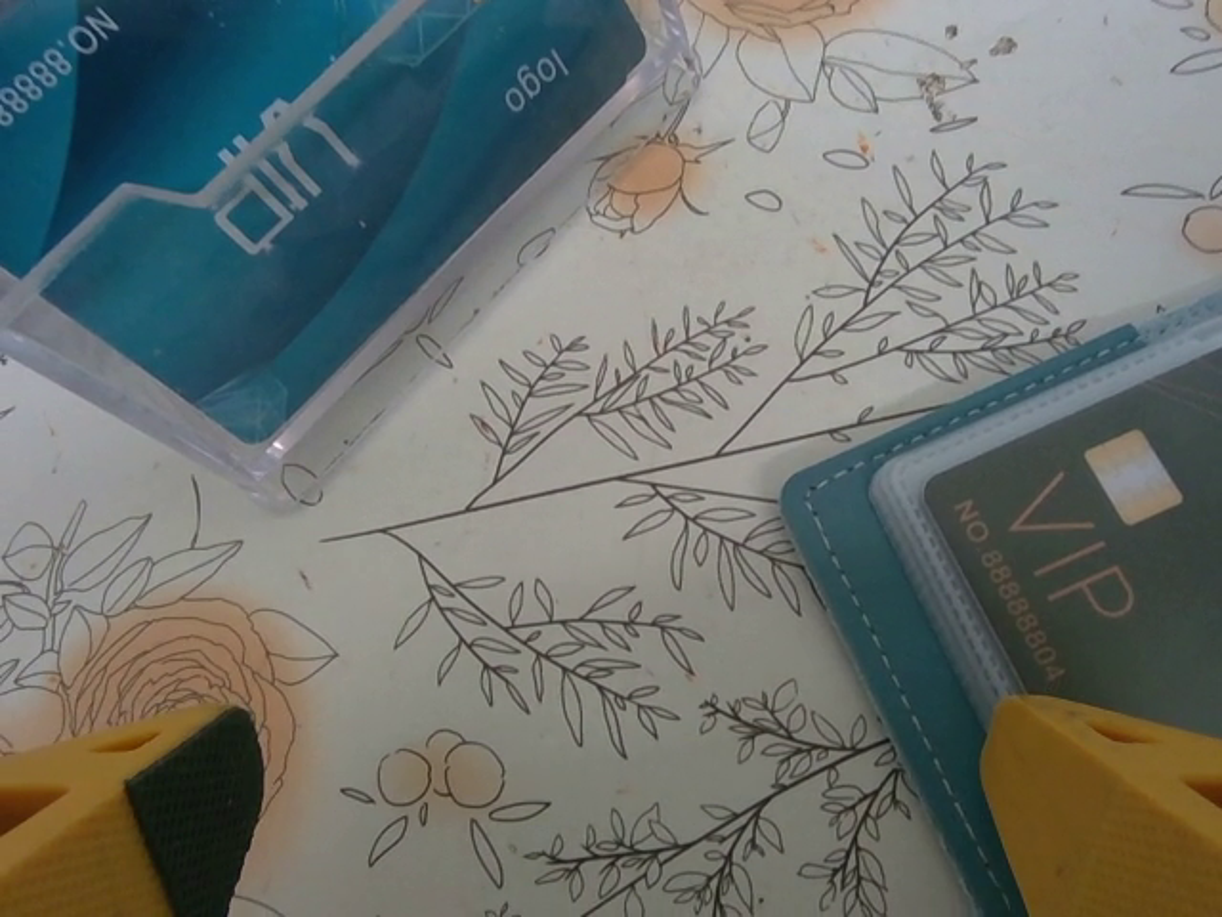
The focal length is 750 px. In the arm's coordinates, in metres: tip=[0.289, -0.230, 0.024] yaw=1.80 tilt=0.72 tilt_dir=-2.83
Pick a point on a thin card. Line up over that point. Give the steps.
Thin card: at (1083, 526)
Where the gripper would land: (627, 729)
Offset right in the image ≈ 0.062 m
Offset up in the image ≈ 0.025 m
Image right, in the arm's axes = (cos(yaw), sin(yaw)) = (cos(1.80), sin(1.80)) = (-0.227, 0.974)
Image up, in the arm's axes = (-sin(yaw), cos(yaw)) = (-0.974, -0.227)
Move = offset right × image right + offset up × image up = 0.062 × (-0.227, 0.974) + 0.025 × (-0.974, -0.227) = (-0.038, 0.055) m
Goal = tip + move = (0.289, -0.230) + (-0.038, 0.055) = (0.251, -0.175) m
Length of the move = √((-0.038)² + 0.055²) = 0.067 m
Lined up already (within 0.02 m)? 0.067 ≥ 0.02, so no
